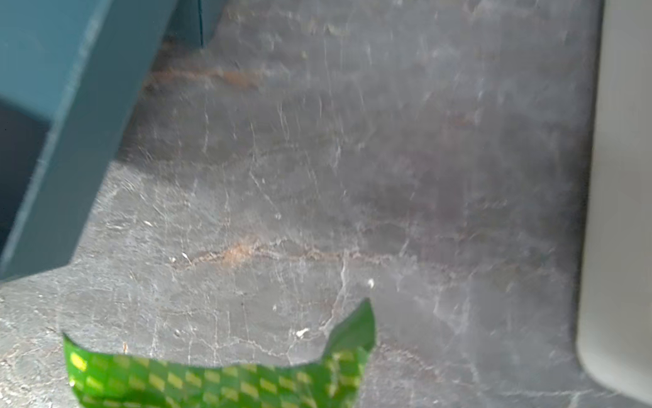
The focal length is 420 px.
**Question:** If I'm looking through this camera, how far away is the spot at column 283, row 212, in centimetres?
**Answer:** I'd say 25.2 cm.

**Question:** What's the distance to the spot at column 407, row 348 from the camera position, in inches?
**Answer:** It's about 10.2 in away.

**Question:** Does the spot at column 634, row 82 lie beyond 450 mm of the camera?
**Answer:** no

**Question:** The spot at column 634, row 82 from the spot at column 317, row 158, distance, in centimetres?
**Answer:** Straight line: 16.4 cm.

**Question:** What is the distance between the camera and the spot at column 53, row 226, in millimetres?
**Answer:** The spot at column 53, row 226 sits about 123 mm away.

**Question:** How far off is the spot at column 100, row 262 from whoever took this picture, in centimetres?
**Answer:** It's about 22.3 cm away.

